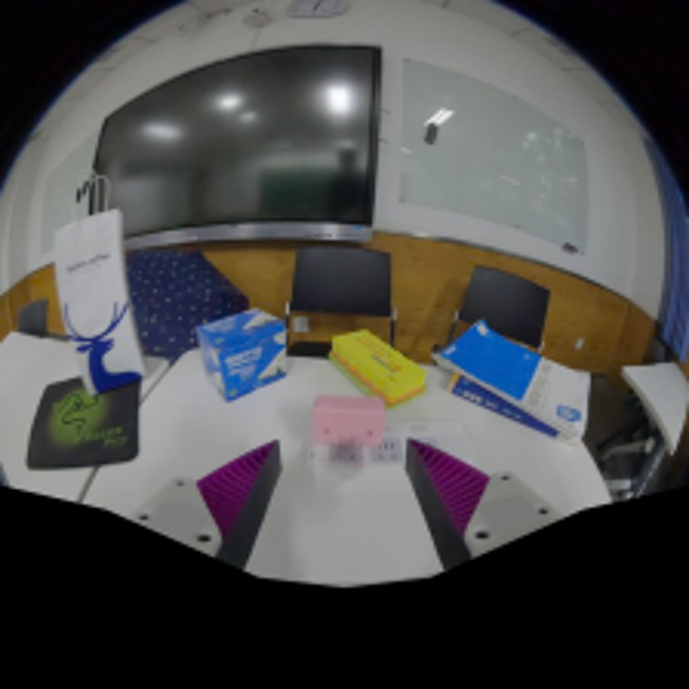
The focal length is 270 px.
**Question:** whats closer to the camera the spot at pixel column 321, row 318 or the spot at pixel column 327, row 167
**Answer:** spot at pixel column 327, row 167

**Question:** whats closer to the camera the spot at pixel column 419, row 296 or the spot at pixel column 167, row 253
**Answer:** spot at pixel column 167, row 253

**Question:** whats closer to the camera the spot at pixel column 296, row 201 or the spot at pixel column 539, row 250
**Answer:** spot at pixel column 296, row 201

**Question:** How far is the spot at pixel column 373, row 386 away from the spot at pixel column 321, row 318 (centimeters)?
**Answer:** 117.5

**Question:** what is distance of the spot at pixel column 373, row 386 to the camera
Measure in centimeters.
**Answer:** 38.2

**Question:** In three-dimensional space, how far apart are the spot at pixel column 296, row 201 and the spot at pixel column 327, row 167 (centimeters)?
**Answer:** 21.7

**Question:** What's the spatial distance between the spot at pixel column 539, row 250 and the spot at pixel column 419, row 296 (centimeters)?
**Answer:** 91.7

